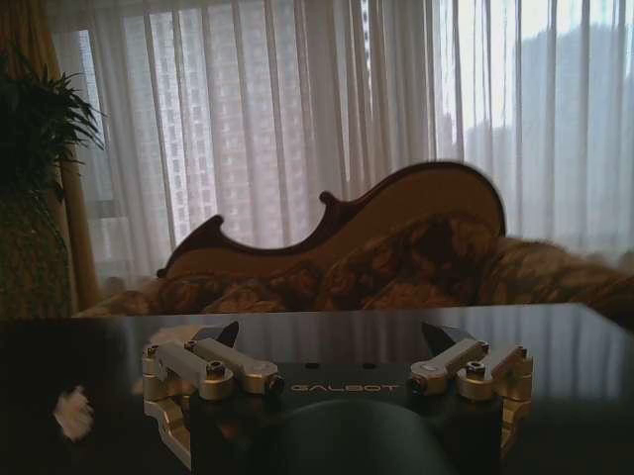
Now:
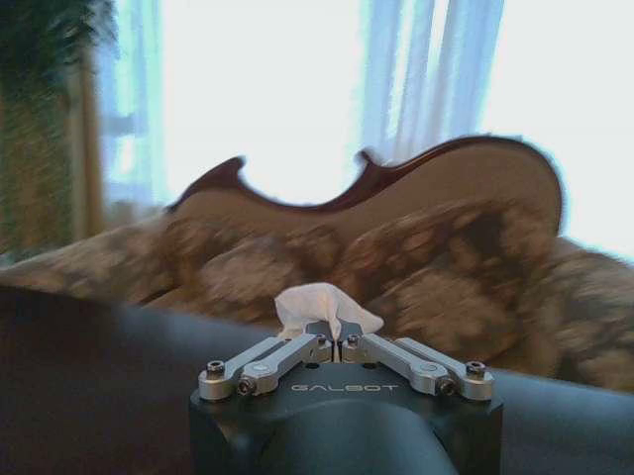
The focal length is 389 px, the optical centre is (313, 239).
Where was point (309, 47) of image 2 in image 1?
[265, 115]
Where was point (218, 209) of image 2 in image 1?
[205, 264]
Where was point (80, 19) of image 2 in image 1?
[66, 120]
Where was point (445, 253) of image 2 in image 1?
[408, 265]
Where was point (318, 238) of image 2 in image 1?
[297, 273]
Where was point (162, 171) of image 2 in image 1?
[148, 243]
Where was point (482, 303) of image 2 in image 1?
[445, 299]
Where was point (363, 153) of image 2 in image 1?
[324, 195]
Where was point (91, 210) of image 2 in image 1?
[84, 290]
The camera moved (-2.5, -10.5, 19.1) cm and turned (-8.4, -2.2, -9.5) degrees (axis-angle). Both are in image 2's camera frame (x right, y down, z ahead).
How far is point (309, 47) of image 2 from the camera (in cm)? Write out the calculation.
In image 1: (265, 115)
Lens distortion: small
With the camera's turn undone = (265, 115) rotated by (8.4, 2.2, 9.5) degrees = (305, 44)
Parallax in x = 305 − 309 = -4 px, too small to triangulate
Depth by eye ≈ 208.3 cm
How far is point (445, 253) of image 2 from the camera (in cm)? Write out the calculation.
In image 1: (408, 265)
Lens distortion: small
With the camera's turn undone = (408, 265) rotated by (8.4, 2.2, 9.5) degrees = (423, 225)
Parallax in y = 225 − 253 = -28 px
Pixels from centre = 225 − 239 = -14 px
Depth = (focal length × move down − pixels from centre × move ahead) ÷ parallax = (389 × (-10.5) − (-14) × 19.1) ÷ (-28) = (-4084.5 − (-267.4)) ÷ (-28) = -3817.1 ÷ (-28) = 136.3 cm
